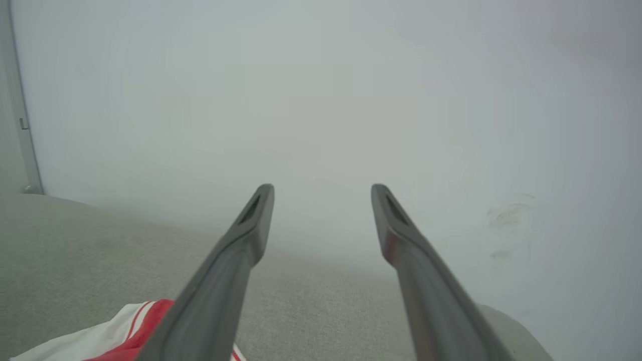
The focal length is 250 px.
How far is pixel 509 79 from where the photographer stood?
460mm

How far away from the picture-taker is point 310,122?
55.7 centimetres

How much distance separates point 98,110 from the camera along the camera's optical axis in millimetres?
670

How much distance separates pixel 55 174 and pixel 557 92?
1.389m

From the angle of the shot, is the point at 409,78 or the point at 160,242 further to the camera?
the point at 409,78

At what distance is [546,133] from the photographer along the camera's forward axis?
1.535ft

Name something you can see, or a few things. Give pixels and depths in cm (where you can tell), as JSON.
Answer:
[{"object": "garment", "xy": [126, 333], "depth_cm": 25.3}, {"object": "vertical metal strip", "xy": [17, 101]}]

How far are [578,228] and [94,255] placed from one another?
36.02 inches

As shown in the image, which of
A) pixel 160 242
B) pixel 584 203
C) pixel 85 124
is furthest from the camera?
pixel 85 124

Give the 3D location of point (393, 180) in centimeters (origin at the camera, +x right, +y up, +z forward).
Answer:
(16.9, -0.7, 55.2)

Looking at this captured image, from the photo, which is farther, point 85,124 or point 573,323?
point 85,124

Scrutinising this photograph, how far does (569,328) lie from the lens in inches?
21.94

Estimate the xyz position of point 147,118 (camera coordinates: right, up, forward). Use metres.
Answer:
(-0.460, 0.159, 0.642)

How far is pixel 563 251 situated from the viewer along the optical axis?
516mm

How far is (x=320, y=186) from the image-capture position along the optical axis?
59.1 centimetres

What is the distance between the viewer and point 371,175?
1.835ft

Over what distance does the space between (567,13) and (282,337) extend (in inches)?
27.94

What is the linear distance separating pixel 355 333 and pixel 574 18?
2.150 ft
